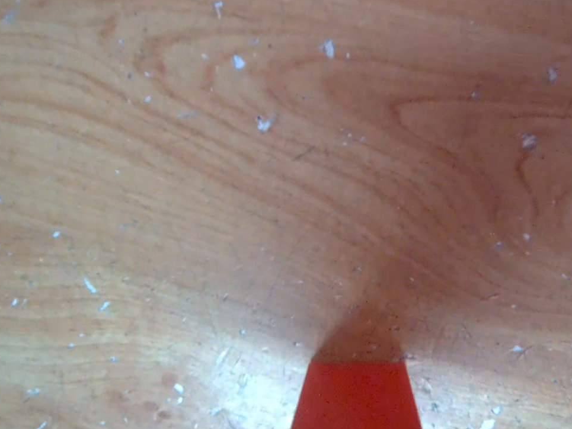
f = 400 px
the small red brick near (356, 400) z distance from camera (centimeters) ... 9.9
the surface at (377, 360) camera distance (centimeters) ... 12.3
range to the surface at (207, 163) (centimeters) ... 13.0
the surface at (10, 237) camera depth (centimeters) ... 14.5
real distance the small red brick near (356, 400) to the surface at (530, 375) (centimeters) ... 6.2
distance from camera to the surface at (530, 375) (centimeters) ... 11.3
